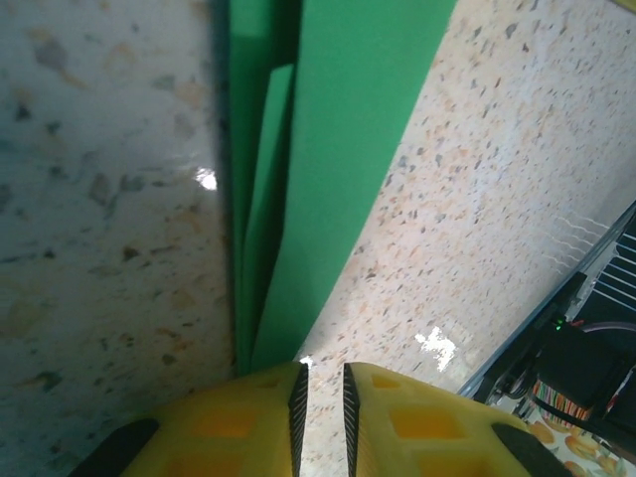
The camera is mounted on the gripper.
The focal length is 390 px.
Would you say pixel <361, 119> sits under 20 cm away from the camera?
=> Yes.
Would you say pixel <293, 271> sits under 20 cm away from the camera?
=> Yes.
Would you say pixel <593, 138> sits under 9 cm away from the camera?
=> No.
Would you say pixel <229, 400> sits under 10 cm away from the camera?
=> Yes.
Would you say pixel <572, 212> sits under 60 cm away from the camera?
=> Yes.
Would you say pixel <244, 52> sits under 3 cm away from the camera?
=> No.
